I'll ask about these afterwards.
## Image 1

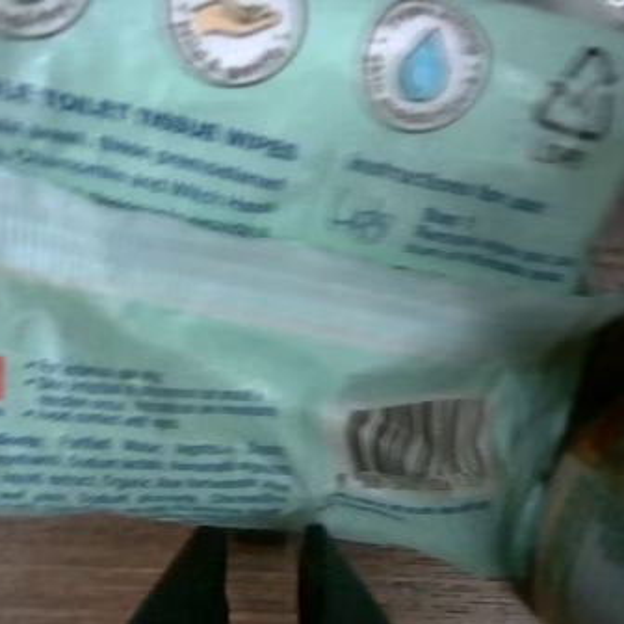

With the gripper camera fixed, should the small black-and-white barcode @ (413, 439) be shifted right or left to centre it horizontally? Left
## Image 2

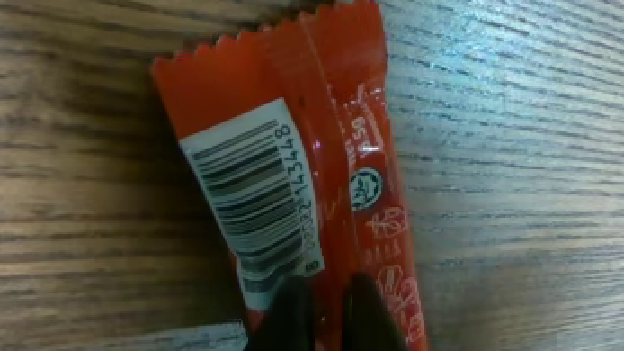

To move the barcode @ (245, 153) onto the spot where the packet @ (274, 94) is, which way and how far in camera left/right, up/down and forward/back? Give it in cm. Right 0.4 centimeters, up 0.9 centimeters, forward 0.0 centimeters
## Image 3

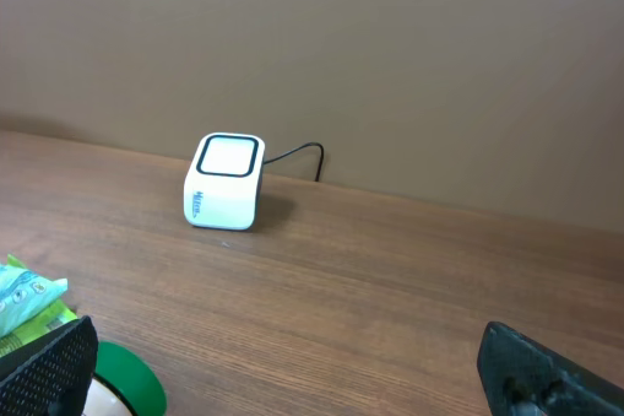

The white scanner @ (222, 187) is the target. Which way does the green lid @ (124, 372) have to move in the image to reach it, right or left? Right
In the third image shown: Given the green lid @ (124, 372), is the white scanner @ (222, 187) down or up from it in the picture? Up
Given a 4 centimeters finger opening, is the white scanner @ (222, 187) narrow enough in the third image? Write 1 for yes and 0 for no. 0
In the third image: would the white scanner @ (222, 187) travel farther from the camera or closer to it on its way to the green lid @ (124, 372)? Closer
